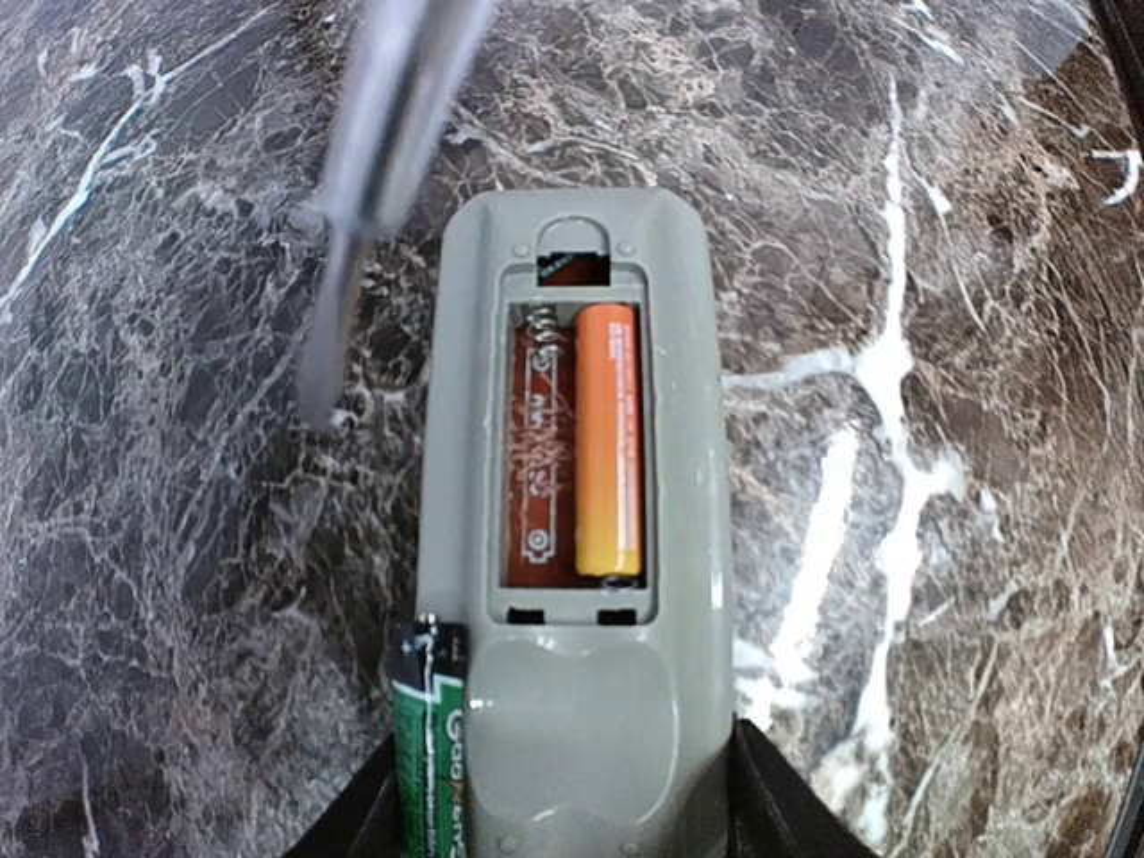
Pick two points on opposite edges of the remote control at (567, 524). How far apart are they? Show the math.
Physical size ≈ 4.6 cm
Endpoints: (421, 526), (729, 522)
Apparent size = √((729 − 421)² + (526 − 522)²) = 308 px
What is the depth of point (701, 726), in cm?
7.8
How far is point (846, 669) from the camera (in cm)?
10.3
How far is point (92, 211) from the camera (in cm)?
13.0
